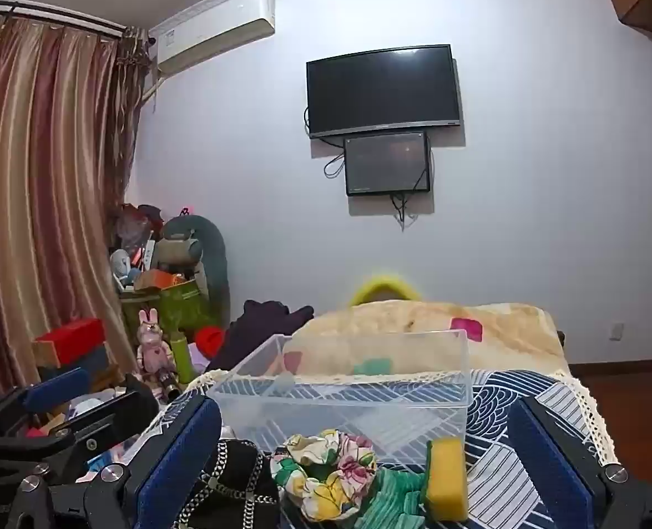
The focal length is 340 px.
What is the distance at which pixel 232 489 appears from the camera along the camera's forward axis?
212 millimetres

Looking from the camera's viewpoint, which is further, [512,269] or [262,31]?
[262,31]

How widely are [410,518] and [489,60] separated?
5.927ft

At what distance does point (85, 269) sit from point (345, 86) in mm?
1643

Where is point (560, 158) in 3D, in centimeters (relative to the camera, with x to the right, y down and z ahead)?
(108.3, -54.2, 129.7)

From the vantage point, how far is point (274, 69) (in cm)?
168.4

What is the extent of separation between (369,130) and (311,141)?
1.036 feet

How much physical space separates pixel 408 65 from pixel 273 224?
106.9 centimetres

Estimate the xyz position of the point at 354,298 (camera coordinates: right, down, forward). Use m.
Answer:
(0.145, 0.169, 1.725)

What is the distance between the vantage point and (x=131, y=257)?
1840mm

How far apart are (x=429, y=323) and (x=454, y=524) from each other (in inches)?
26.77

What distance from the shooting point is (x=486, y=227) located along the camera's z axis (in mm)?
1478

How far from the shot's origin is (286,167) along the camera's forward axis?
1.750 m

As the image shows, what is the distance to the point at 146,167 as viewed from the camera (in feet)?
6.734

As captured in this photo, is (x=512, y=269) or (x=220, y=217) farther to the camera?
(x=220, y=217)

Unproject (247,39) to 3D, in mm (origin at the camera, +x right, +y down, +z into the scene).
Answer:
(-496, -1354, 1699)

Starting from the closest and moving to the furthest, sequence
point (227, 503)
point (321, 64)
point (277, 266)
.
1. point (227, 503)
2. point (321, 64)
3. point (277, 266)

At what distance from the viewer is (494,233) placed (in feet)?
4.820

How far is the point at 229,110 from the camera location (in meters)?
1.802

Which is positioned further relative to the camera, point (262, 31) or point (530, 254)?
point (262, 31)

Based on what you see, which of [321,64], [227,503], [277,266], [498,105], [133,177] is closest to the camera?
[227,503]

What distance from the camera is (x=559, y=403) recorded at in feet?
0.897

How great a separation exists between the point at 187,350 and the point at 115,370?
336 mm
